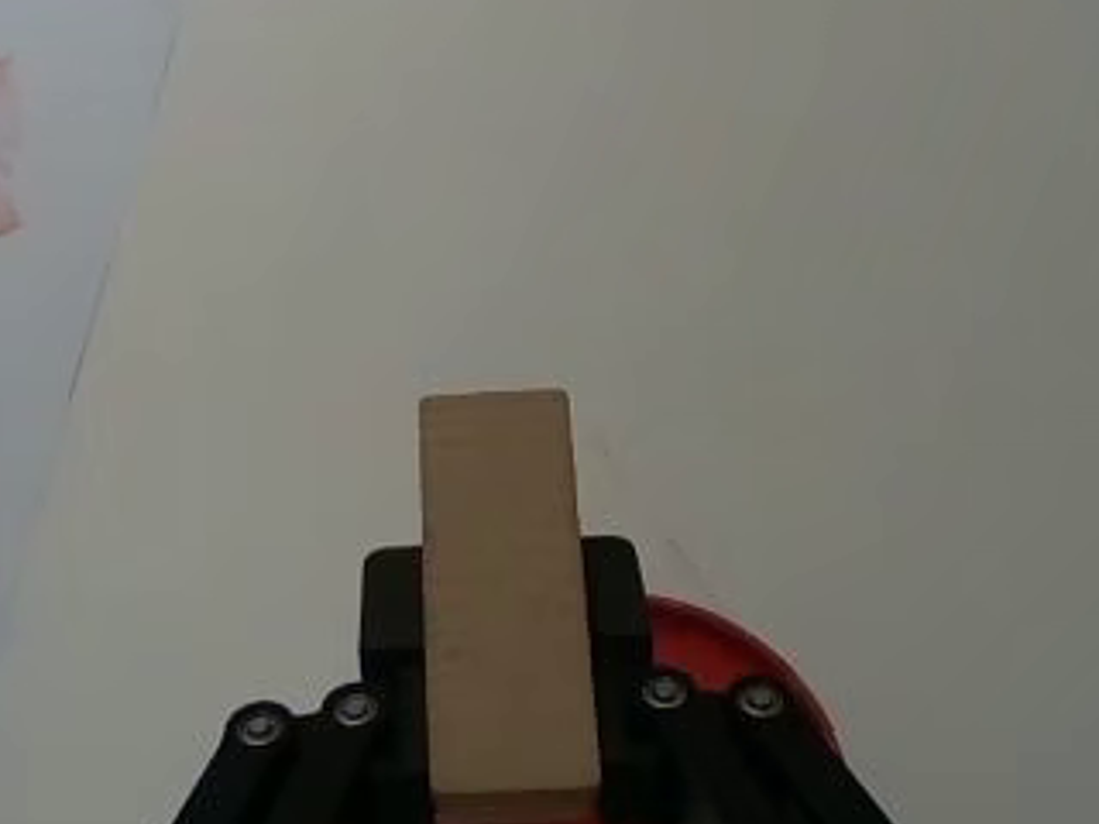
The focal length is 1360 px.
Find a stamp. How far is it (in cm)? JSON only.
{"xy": [503, 585], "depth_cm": 15.2}
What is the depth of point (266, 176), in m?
0.27
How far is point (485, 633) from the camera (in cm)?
15.0
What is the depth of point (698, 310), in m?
0.25
